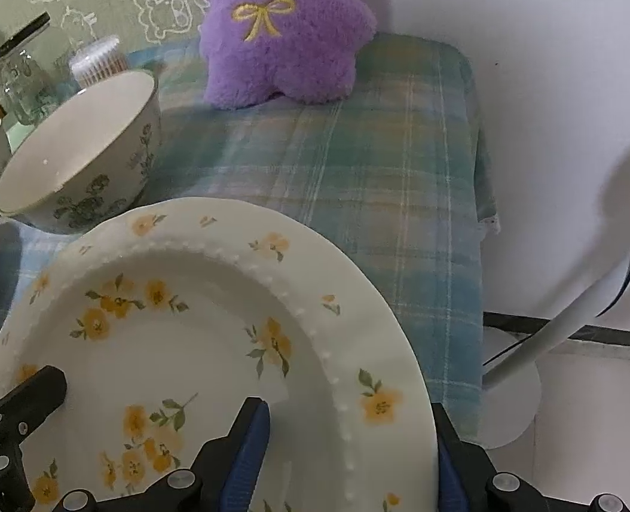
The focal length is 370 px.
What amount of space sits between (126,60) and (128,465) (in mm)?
356

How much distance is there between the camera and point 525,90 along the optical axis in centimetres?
34.3

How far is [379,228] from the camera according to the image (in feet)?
0.624

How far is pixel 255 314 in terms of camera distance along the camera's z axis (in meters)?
0.128

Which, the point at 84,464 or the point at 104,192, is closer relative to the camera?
the point at 84,464

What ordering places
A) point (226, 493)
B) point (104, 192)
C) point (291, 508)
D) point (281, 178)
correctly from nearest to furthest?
point (226, 493) < point (291, 508) < point (104, 192) < point (281, 178)

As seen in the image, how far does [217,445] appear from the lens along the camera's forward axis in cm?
8.5

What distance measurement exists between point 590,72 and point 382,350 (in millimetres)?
415

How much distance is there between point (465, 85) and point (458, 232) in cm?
17.6

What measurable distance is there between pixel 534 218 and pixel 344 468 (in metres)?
0.549

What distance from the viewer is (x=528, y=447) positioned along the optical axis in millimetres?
705

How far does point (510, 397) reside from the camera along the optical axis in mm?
761

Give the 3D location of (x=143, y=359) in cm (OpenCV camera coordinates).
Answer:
(-7.4, 4.1, 14.0)

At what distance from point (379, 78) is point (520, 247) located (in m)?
0.441

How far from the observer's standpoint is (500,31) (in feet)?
0.973

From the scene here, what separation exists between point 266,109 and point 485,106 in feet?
0.879

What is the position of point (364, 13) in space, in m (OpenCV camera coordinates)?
(0.033, -0.187, 0.235)

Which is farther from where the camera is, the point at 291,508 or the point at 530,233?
the point at 530,233

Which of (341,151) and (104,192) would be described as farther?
(341,151)

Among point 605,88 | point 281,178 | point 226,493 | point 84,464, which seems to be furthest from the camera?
point 605,88

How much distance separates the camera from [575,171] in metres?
0.407

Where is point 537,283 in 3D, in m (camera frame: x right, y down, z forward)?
(0.443, 0.041, 0.641)

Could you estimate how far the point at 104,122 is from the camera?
0.219m
